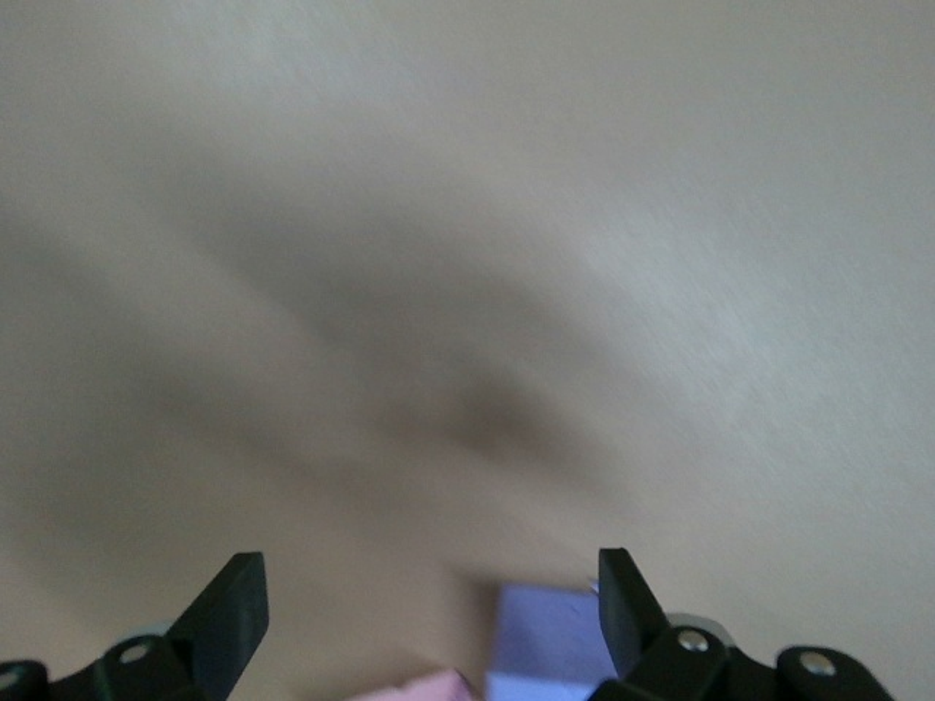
How much reach is still needed along the approach axis to get level with the purple block near (547, 637)? Looks like 3.6 centimetres.
Compute the x-y correction (tool frame, no approach) needed to point the gripper at the purple block near (547, 637). 3.9 centimetres right and 4.9 centimetres down.
